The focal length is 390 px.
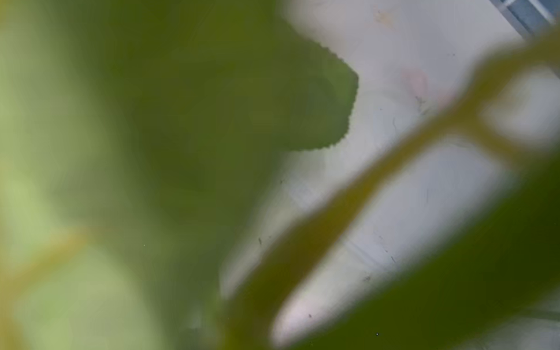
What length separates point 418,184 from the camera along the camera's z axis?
38.1cm

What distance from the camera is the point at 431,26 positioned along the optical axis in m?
0.430

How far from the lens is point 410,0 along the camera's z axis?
43.1cm

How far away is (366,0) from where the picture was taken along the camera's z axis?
16.35 inches

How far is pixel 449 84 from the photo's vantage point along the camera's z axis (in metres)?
0.419

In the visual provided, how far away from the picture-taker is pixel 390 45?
0.411 m

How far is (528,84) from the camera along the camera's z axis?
44.8 cm

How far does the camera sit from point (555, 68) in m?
0.462

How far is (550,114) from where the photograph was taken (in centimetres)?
44.6
